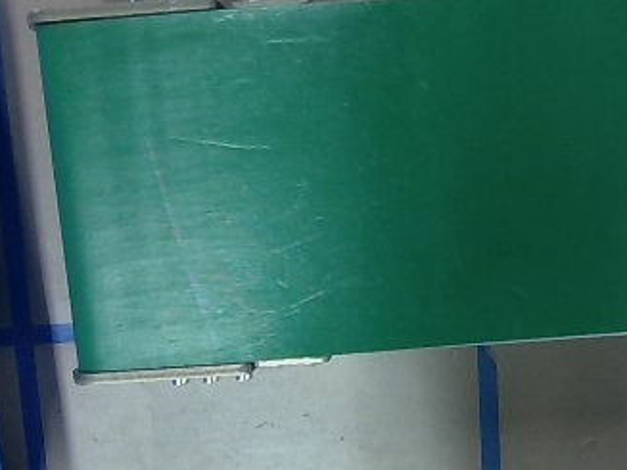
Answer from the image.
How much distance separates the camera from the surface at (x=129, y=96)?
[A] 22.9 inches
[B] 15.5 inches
[B]

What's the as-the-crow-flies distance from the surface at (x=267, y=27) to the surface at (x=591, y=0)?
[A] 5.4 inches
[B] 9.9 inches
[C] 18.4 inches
[A]

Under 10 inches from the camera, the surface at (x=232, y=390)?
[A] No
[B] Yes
[A]

